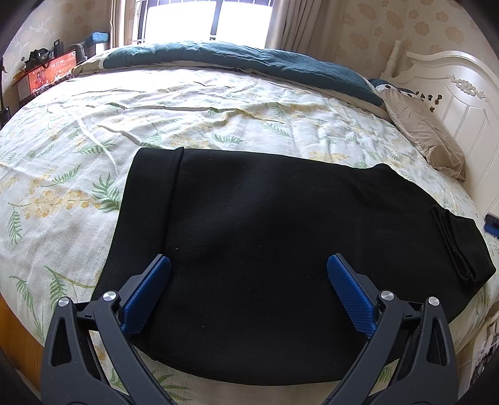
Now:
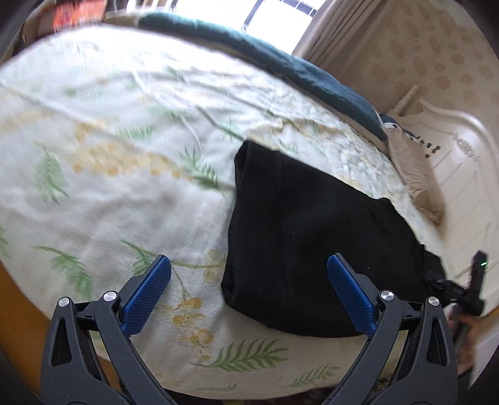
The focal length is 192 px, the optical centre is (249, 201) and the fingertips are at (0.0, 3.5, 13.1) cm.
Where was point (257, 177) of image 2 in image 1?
[136, 186]
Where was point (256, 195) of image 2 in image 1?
[135, 206]
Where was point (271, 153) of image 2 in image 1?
[166, 154]
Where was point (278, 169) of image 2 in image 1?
[168, 169]
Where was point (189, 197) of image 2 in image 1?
[91, 223]
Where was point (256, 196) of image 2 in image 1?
[134, 208]
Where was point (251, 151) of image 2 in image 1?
[135, 159]
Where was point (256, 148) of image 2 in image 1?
[145, 153]
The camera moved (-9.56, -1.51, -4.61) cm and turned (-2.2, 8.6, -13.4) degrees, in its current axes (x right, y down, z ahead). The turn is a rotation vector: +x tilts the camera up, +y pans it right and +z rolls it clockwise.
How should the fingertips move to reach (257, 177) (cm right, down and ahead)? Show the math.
Match in image 1: (136, 186)
Lens distortion: too large to triangulate
Estimated depth ≈ 15.4 cm
Right of the camera = (x - centre x) * depth / focal length = (257 - 249) * 15.4 / 192 = 0.6 cm
Down from the camera = (y - centre y) * depth / focal length = (177 - 201) * 15.4 / 192 = -1.9 cm
Offset = (right, down, depth) - fingertips = (0.6, -1.9, 15.4) - (0.0, 3.5, 13.1) = (0.6, -5.4, 2.3) cm
Would the fingertips close on that exact spot? no
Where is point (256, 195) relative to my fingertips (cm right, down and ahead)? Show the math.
Match in image 1: (135, 206)
Lens distortion: too large to triangulate
Estimated depth ≈ 14.8 cm
Right of the camera = (x - centre x) * depth / focal length = (256 - 249) * 14.8 / 192 = 0.5 cm
Down from the camera = (y - centre y) * depth / focal length = (195 - 201) * 14.8 / 192 = -0.5 cm
Offset = (right, down, depth) - fingertips = (0.5, -0.5, 14.8) - (0.0, 3.5, 13.1) = (0.5, -4.0, 1.7) cm
Would the fingertips close on that exact spot? no
